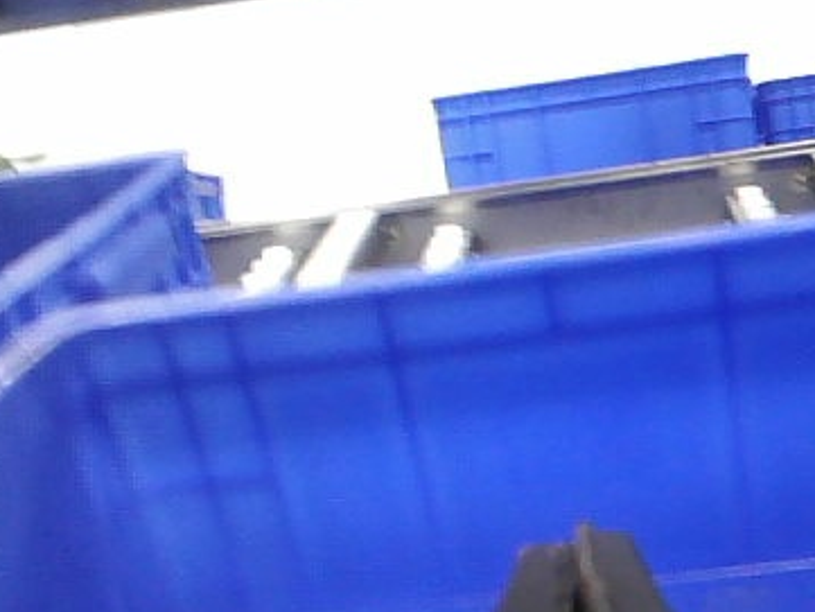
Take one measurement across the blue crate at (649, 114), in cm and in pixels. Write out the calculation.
Actual size ≈ 42.2 cm
Opposite edges: (444, 143), (750, 99)
Apparent size = √((750 − 444)² + (143 − 99)²) = 309 px
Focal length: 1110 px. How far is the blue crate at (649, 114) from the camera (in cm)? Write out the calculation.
Depth = focal length × actual size / apparent size = 1110 × 42.2 / 309 = 151.6 cm
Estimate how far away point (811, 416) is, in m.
0.474
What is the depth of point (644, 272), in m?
0.451
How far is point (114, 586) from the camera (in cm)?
47.9
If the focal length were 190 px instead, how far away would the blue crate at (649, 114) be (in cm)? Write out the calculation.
Depth = focal length × actual size / apparent size = 190 × 42.2 / 309 = 25.9 cm
